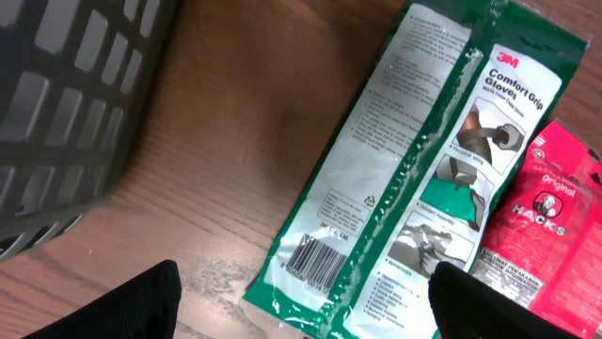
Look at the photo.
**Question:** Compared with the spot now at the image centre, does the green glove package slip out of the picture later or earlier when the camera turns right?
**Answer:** later

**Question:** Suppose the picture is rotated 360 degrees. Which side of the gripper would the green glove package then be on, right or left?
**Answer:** right

